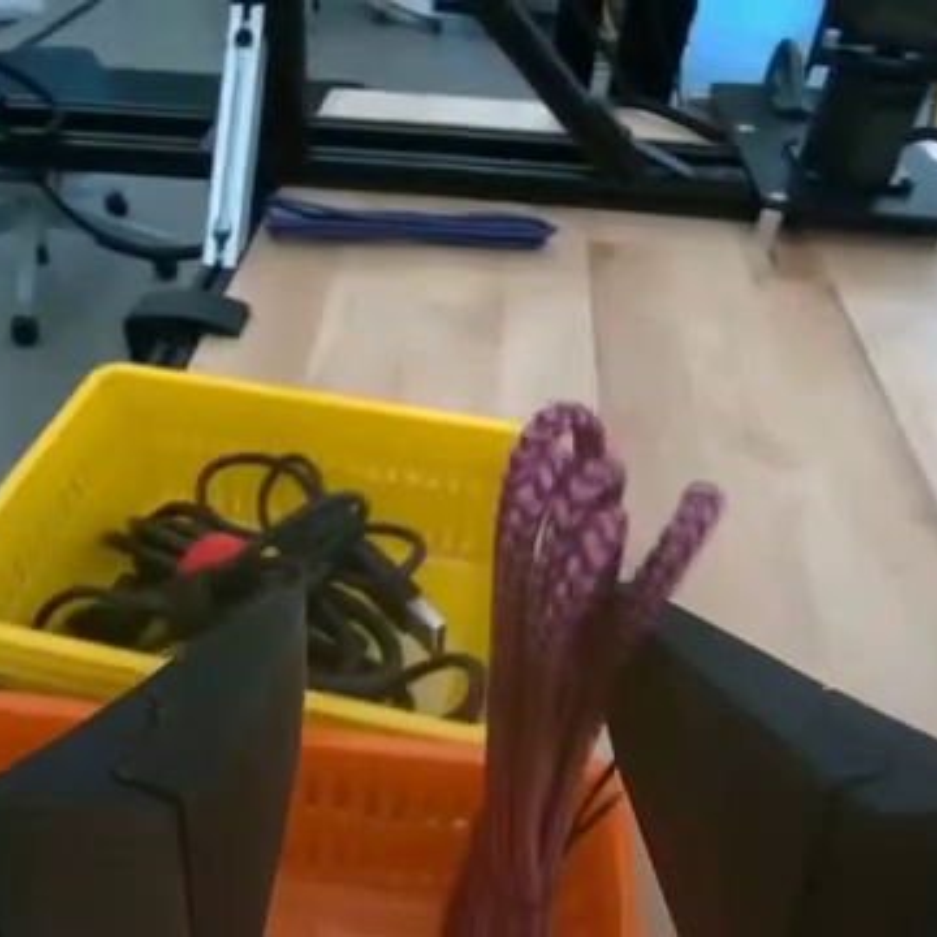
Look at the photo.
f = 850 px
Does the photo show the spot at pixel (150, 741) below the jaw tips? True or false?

True.

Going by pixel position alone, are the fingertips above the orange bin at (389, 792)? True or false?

True.

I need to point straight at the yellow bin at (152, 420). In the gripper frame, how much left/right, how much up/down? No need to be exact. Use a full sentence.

In the tool frame, pointing the fingers straight at the yellow bin at (152, 420) calls for a shift of 9 cm left and 3 cm down.

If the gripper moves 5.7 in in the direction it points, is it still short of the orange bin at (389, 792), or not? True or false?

False

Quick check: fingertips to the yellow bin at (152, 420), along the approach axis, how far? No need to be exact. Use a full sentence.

Only counting the approach direction, the yellow bin at (152, 420) is forward of the fingertip plane by 18 cm.

